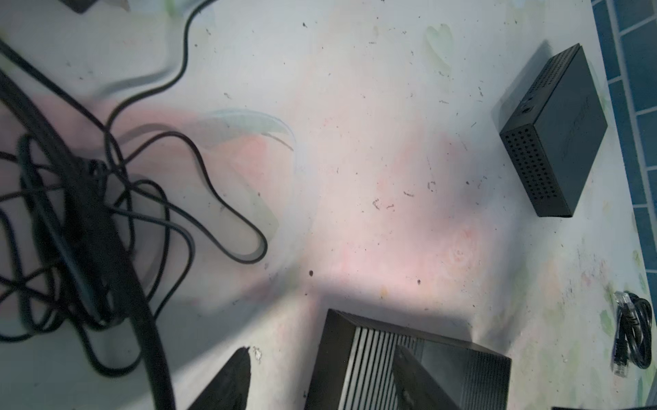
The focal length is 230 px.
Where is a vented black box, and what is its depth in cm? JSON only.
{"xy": [553, 131], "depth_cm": 21.6}
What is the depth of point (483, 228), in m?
0.20
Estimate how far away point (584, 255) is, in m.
0.29
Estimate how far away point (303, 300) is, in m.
0.13
